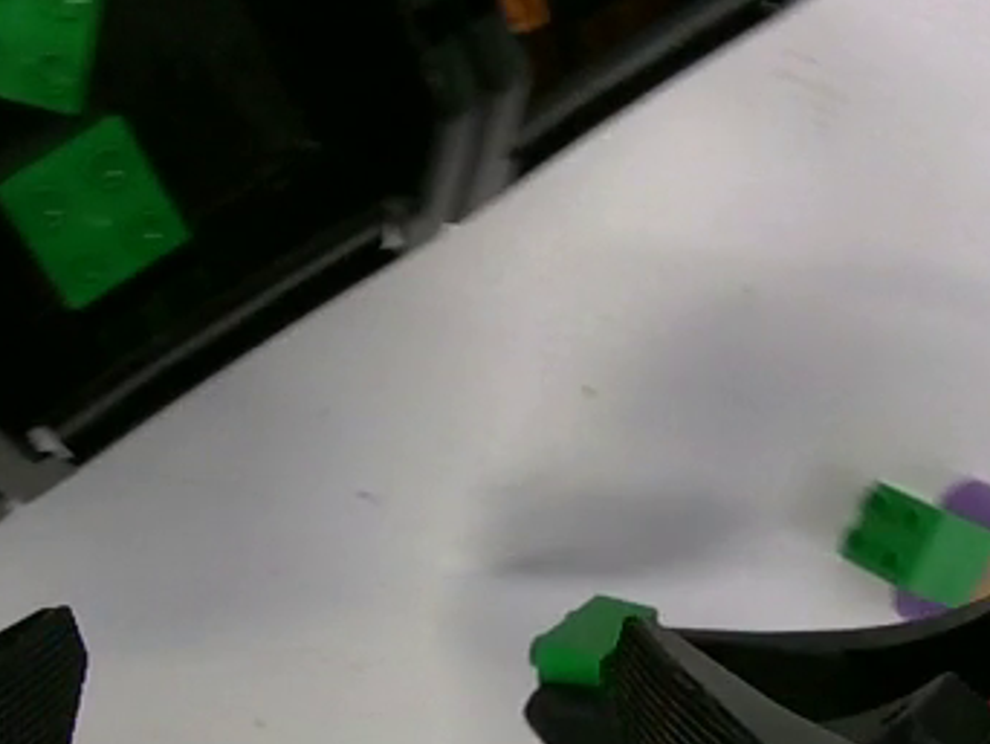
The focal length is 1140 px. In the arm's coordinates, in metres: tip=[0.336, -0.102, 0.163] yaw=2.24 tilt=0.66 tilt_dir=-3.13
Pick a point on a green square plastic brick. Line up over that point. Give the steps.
Green square plastic brick: at (91, 209)
Spot straight below the gripper: (137, 399)
Offset right in the picture ≈ -0.003 m
Offset up in the picture ≈ 0.038 m
Picture right, in the arm's axes = (cos(yaw), sin(yaw)) = (cos(2.24), sin(2.24)) = (-0.620, 0.784)
Picture up, in the arm's axes = (-sin(yaw), cos(yaw)) = (-0.784, -0.620)
Move = offset right × picture right + offset up × picture up = -0.003 × (-0.620, 0.784) + 0.038 × (-0.784, -0.620) = (-0.028, -0.026) m
New position = tip + move = (0.336, -0.102) + (-0.028, -0.026) = (0.308, -0.128) m
Length of the move = √((-0.028)² + (-0.026)²) = 0.038 m
Lined up to begin with (within 0.02 m)? 0.038 ≥ 0.02, so no
